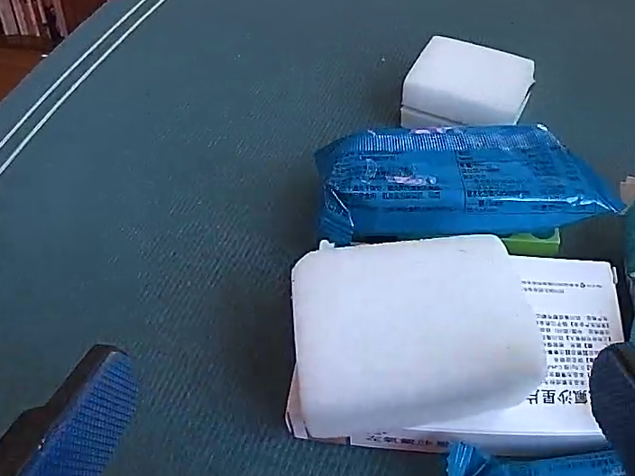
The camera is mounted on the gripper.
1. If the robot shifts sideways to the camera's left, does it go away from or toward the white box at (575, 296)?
away from
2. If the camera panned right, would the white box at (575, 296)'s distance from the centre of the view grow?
no
